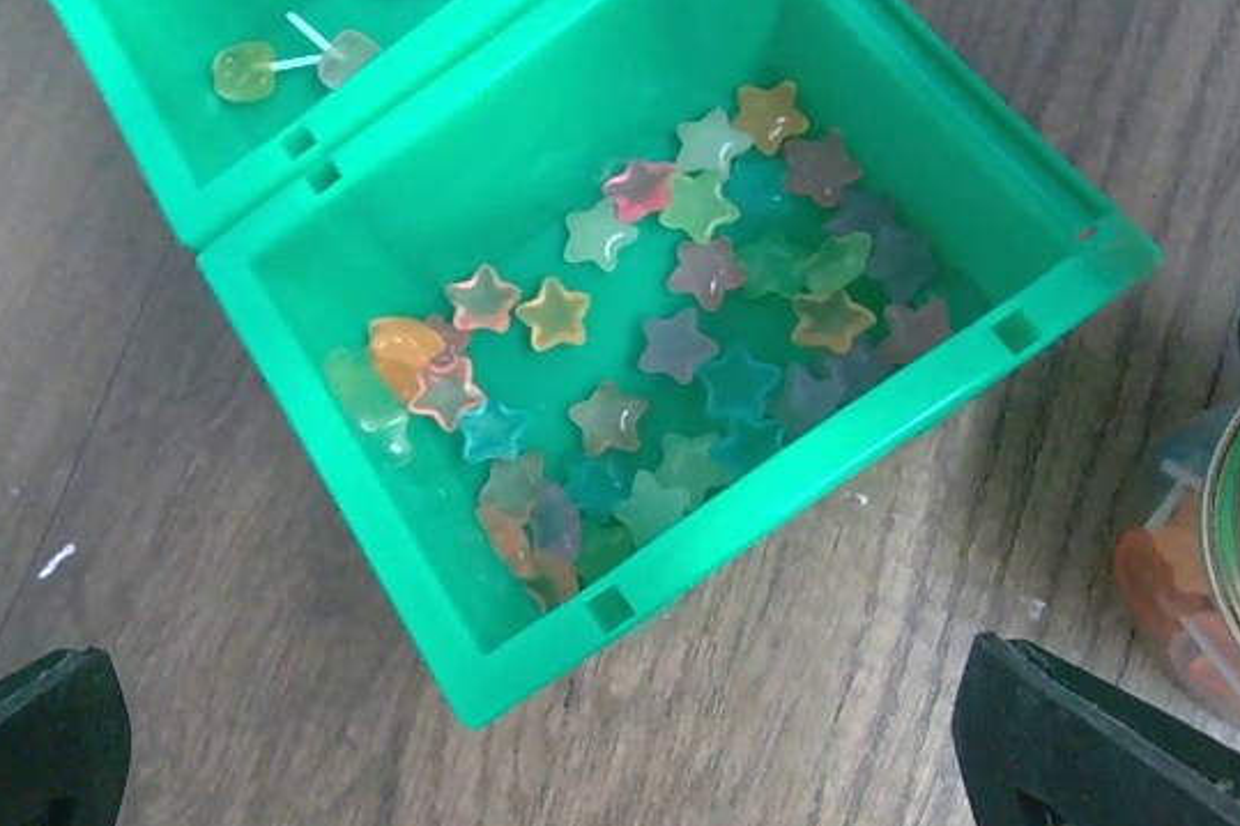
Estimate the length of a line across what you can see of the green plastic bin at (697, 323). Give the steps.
Real size ≈ 11.9 cm
Opposite edges: (497, 34), (818, 497)
Size in pixels = sqrt((818 - 497)^2 + (497 - 34)^2) = 563 px
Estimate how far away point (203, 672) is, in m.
0.262
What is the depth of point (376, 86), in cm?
20.0
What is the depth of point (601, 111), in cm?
23.3
